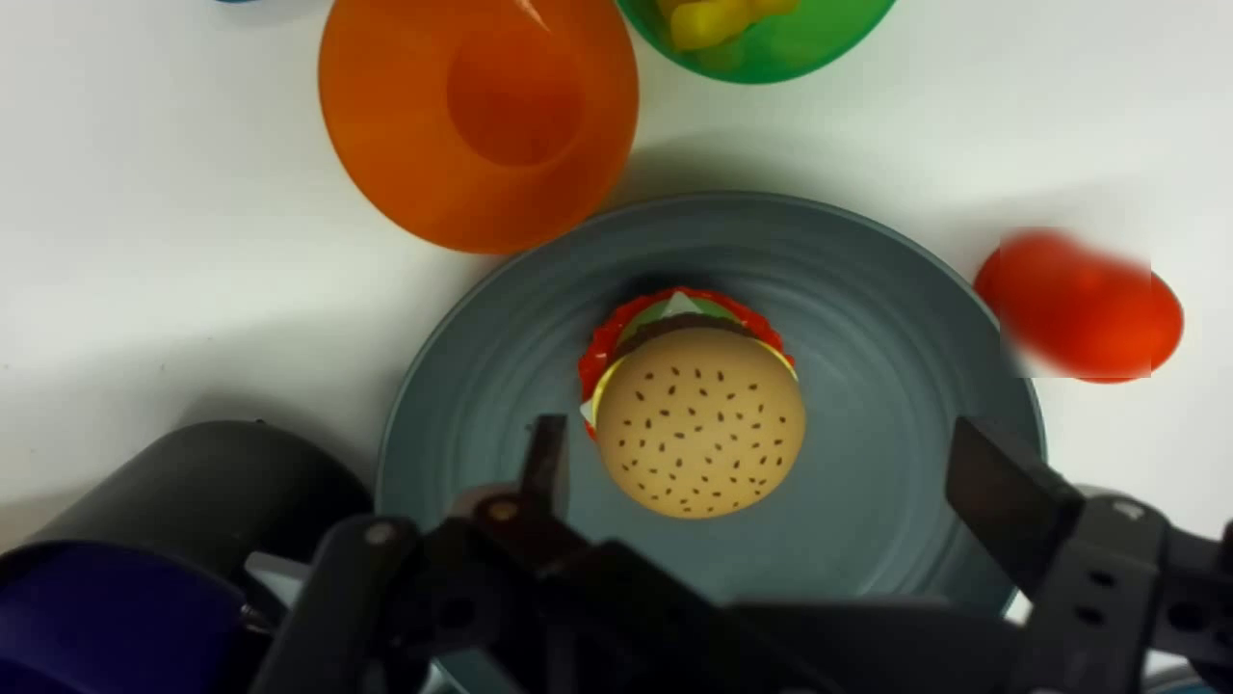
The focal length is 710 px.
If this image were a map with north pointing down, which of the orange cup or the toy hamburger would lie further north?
The toy hamburger.
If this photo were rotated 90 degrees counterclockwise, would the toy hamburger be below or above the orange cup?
Above.
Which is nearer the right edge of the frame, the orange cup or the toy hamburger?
The toy hamburger.
